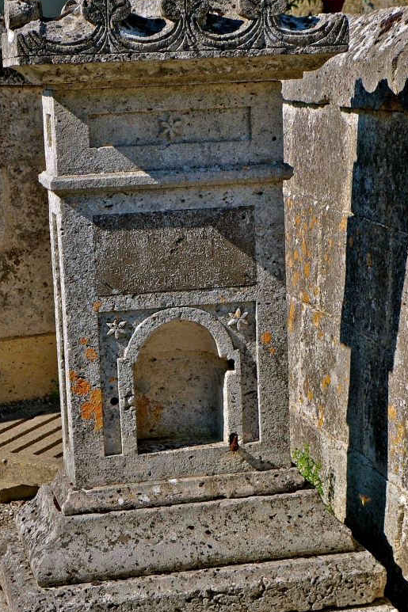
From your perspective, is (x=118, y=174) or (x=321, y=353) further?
(x=321, y=353)

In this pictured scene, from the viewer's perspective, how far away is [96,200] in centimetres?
288

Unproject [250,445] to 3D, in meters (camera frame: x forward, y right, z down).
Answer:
(3.17, 0.17, 0.50)

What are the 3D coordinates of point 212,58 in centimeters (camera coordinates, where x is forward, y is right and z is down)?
(268, 3, -75)

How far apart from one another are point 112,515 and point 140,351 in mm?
578

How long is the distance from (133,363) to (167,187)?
0.61 metres

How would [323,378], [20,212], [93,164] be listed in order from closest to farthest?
[93,164]
[323,378]
[20,212]

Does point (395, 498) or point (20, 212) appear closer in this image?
point (395, 498)

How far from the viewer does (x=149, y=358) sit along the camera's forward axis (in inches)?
124

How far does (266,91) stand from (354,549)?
1600mm

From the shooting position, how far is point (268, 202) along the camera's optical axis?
3.04 m

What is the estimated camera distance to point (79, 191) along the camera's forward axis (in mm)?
2841

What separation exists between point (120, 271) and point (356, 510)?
1.39 m

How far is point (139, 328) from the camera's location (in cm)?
299

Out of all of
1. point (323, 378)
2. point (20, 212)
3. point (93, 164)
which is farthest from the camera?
point (20, 212)

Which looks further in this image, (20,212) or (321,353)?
(20,212)

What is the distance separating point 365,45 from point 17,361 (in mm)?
2641

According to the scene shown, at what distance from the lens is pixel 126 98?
283 centimetres

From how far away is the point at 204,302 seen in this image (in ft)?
9.93

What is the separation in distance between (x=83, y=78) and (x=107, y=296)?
0.72 m

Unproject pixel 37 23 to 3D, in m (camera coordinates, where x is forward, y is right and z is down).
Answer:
(2.60, -0.49, -0.84)

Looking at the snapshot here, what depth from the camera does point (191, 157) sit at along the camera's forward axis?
2931 millimetres

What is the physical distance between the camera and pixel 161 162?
9.54 ft
